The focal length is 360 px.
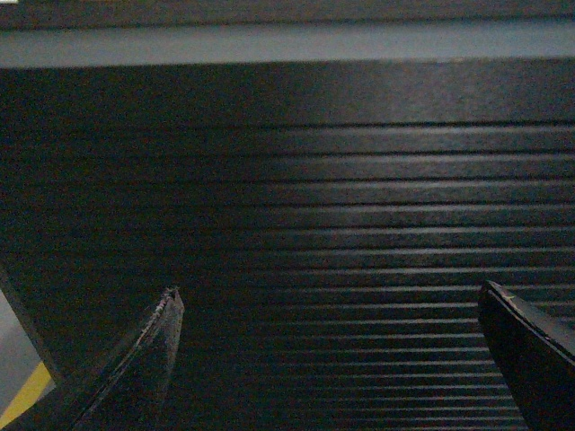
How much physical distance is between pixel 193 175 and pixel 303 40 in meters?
0.132

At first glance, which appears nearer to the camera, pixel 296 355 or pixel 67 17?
pixel 67 17

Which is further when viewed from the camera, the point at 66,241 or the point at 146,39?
the point at 66,241

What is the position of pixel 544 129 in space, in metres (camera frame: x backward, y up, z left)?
(-0.275, 0.072, -0.190)

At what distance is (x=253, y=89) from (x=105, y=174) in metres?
0.141

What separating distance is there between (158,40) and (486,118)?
0.797 feet

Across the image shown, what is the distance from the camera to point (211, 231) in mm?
317

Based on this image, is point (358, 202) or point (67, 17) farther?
point (358, 202)

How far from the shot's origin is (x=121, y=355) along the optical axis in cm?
7.4

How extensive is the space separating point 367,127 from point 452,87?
0.065m

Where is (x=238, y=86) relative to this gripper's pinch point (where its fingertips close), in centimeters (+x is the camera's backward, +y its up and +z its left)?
(-15.7, 12.0, 4.9)

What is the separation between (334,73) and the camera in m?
0.253

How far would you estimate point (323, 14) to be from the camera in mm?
228

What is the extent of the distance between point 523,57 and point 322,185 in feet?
0.545

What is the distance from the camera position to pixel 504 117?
0.271m

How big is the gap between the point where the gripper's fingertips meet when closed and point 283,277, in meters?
0.241

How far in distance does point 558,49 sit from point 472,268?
0.183 metres

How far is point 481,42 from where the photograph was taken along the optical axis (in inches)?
9.54

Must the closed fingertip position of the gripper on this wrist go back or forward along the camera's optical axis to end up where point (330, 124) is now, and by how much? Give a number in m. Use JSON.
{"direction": "forward", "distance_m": 0.173}

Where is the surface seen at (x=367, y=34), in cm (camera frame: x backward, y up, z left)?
(-24.0, 12.6, -4.8)

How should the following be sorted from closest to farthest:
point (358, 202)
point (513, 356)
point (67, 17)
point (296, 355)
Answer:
1. point (513, 356)
2. point (67, 17)
3. point (358, 202)
4. point (296, 355)

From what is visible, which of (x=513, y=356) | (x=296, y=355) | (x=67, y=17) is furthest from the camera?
(x=296, y=355)

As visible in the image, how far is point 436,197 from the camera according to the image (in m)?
0.300

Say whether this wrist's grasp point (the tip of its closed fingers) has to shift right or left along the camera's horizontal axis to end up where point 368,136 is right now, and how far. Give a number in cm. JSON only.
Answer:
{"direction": "right", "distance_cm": 4.8}

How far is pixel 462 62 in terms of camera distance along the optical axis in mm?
248

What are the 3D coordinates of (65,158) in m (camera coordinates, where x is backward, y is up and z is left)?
(-0.287, 0.052, 0.184)

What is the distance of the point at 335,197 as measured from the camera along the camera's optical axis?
0.301 meters
